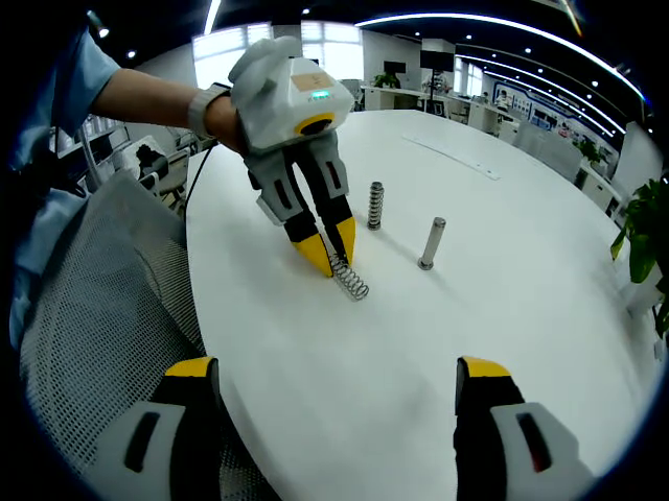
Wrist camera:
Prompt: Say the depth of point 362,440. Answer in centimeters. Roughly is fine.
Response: 11 cm

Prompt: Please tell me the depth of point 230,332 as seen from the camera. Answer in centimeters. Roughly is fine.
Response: 18 cm

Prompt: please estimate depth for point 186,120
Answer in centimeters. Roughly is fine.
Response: 14 cm

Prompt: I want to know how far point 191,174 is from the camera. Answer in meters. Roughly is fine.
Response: 0.46 m

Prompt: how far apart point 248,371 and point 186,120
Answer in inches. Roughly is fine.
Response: 9 in

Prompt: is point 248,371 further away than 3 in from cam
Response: Yes

